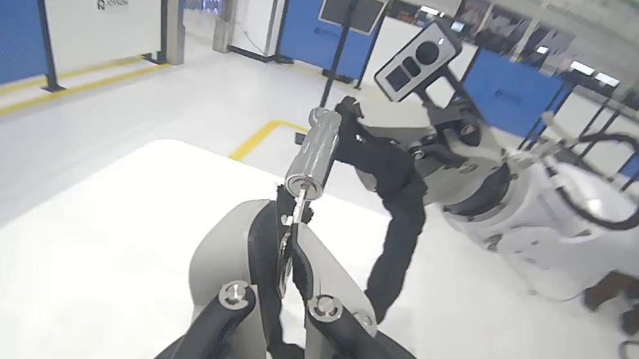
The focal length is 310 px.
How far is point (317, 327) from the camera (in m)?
0.085
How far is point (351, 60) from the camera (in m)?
3.810
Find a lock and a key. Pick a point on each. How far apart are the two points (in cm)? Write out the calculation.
Lock: pixel (313, 155), depth ≈ 13.5 cm
Key: pixel (296, 210), depth ≈ 13.2 cm
Difference across the image ≈ 2.5 cm
Depth difference = 13.5 - 13.2 = 0.3 cm
Distance = √(difference across the image² + depth difference²) = √(2.5² + 0.3²) = 2.5 cm
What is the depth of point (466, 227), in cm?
26.9
